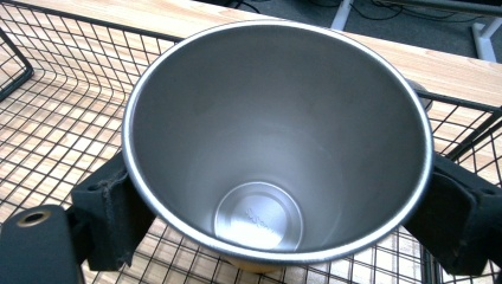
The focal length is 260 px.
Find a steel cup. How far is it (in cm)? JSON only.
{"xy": [278, 141], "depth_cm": 13.6}
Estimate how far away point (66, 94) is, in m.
0.236
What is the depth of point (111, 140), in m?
0.207
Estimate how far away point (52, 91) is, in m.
0.238
